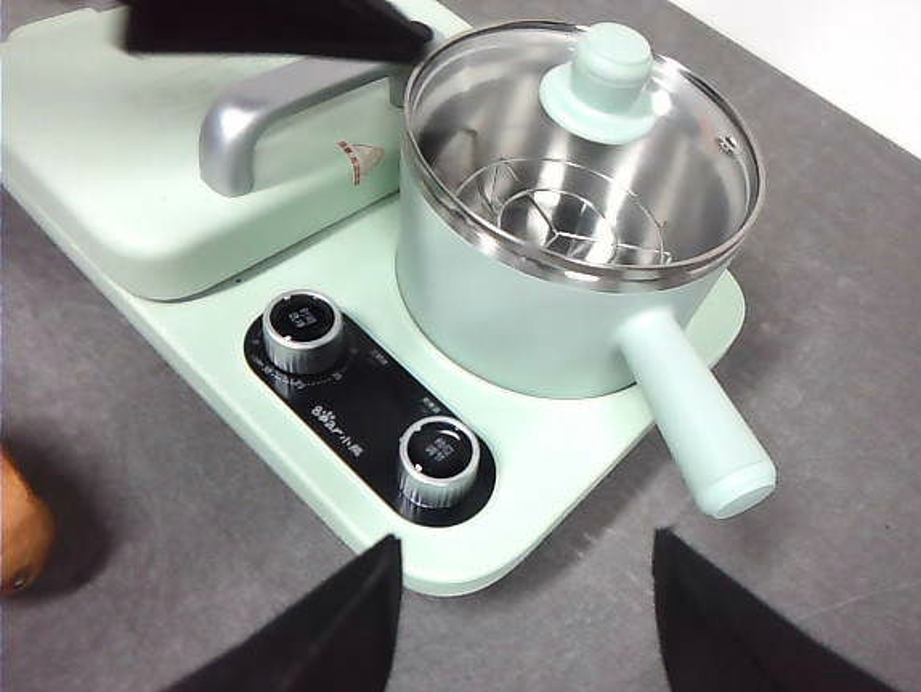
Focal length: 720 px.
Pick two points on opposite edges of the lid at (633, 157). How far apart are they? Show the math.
Actual size: about 15.3 cm
Endpoints: (406, 148), (760, 163)
Apparent size = sqrt((760 - 406)^2 + (163 - 148)^2) = 354 px
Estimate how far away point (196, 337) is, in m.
0.322
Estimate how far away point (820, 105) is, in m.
0.638
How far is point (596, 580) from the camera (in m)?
0.356
